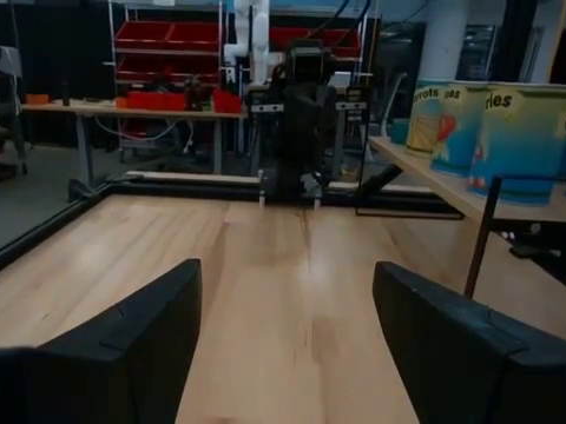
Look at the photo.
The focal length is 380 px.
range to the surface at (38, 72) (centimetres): 376
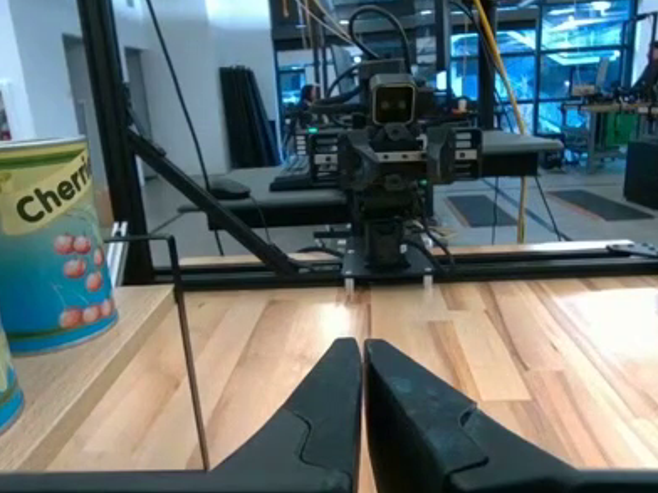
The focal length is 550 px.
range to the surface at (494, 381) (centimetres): 49
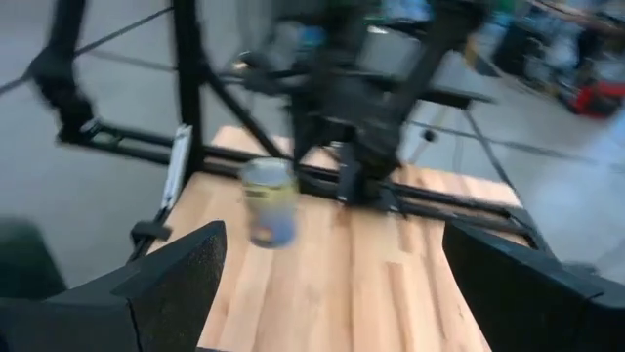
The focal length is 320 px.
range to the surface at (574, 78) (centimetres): 411
